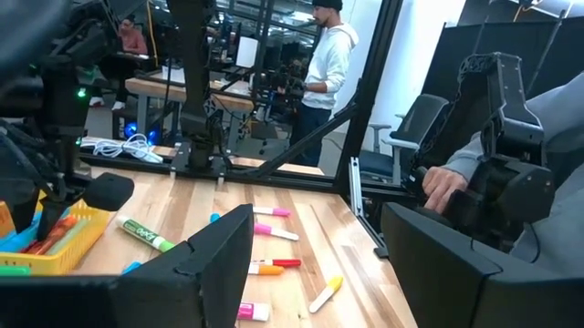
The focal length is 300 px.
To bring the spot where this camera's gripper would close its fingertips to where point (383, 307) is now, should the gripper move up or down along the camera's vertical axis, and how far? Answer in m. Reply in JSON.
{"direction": "down", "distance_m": 0.182}

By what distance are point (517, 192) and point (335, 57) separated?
1920mm

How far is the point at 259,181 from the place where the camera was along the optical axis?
0.727 m

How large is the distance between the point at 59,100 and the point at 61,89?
0.012 metres

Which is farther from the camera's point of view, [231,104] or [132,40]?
[132,40]

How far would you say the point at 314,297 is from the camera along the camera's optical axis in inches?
16.16

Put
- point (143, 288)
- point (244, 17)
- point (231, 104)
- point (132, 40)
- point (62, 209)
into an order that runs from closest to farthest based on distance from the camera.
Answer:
point (143, 288) < point (62, 209) < point (231, 104) < point (244, 17) < point (132, 40)

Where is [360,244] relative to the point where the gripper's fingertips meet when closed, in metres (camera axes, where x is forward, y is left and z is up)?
(0.458, -0.119, -0.131)

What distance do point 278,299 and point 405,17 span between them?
13.808ft

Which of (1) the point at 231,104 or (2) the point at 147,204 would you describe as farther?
(1) the point at 231,104

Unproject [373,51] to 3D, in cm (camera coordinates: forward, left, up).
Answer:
(66.2, -17.9, 26.0)

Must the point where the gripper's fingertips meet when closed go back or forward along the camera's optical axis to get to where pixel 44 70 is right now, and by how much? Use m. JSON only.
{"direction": "forward", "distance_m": 0.181}

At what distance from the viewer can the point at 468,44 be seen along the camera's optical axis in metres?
2.361

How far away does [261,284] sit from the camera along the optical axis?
412mm

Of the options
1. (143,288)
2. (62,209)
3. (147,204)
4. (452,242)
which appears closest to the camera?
(143,288)

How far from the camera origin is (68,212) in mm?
425

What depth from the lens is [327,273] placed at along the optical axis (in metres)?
0.463

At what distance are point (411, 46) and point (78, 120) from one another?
12.924 ft

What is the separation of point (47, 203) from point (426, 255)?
410 mm

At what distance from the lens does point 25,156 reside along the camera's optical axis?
282 millimetres

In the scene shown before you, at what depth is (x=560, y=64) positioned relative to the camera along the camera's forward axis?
1740 mm

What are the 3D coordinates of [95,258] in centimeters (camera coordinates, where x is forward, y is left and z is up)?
(39.1, 26.5, -12.2)

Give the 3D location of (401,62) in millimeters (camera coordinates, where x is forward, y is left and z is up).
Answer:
(3691, -1344, 1313)

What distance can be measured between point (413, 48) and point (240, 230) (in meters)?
4.054

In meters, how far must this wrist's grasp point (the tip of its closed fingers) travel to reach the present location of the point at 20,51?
0.331

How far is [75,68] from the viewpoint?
304 millimetres
